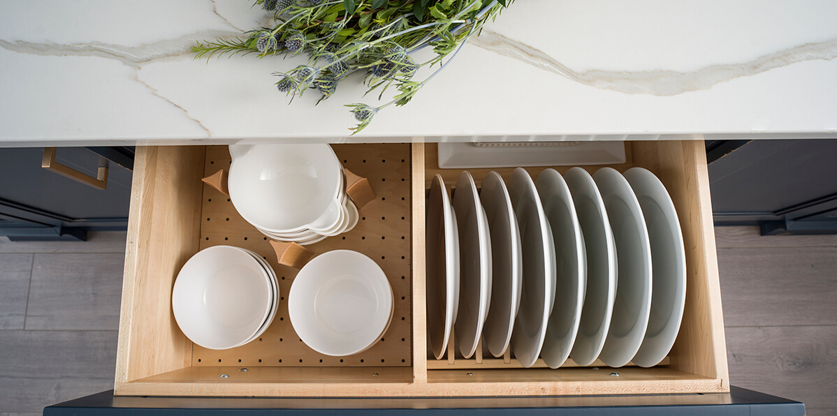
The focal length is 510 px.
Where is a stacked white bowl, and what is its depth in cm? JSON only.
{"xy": [290, 191], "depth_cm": 75.1}
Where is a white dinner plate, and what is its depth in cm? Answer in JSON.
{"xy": [532, 269], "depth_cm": 74.3}
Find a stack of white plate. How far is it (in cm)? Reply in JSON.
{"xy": [557, 268], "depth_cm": 74.0}
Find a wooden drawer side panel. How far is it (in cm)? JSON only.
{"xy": [698, 251], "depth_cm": 64.9}
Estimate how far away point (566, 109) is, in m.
0.593
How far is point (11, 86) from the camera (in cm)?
60.9
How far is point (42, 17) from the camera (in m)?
0.626
